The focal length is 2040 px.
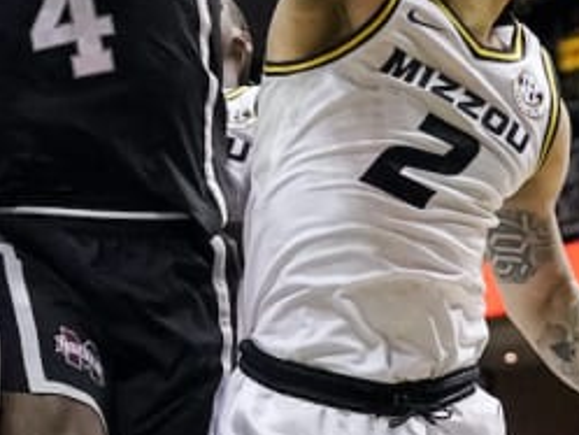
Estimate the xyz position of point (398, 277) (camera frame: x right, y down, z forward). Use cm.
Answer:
(22, 12, 414)

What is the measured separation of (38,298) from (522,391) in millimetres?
20463

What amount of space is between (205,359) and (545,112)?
977mm

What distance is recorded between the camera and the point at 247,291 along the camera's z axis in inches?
166

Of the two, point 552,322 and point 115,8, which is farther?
point 552,322

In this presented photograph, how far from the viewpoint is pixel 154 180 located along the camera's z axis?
4053 millimetres

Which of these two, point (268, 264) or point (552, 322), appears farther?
point (552, 322)

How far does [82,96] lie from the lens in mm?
4005

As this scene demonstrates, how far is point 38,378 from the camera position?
3.80m

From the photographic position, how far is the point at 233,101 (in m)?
5.62

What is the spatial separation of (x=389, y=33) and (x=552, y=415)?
66.3 feet

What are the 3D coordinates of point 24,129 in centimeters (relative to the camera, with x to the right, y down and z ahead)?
(-53, -17, 402)

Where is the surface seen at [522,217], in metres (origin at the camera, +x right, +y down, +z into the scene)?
(0.55, 0.00, 4.87)

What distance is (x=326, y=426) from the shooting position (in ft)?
13.3

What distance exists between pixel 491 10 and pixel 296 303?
0.84 meters

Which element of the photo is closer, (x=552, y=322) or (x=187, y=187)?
(x=187, y=187)

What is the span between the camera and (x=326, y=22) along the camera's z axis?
4.20m

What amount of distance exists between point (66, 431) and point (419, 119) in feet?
3.30

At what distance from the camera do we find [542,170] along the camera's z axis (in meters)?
4.73

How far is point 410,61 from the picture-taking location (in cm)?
421

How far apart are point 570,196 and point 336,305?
1629 centimetres
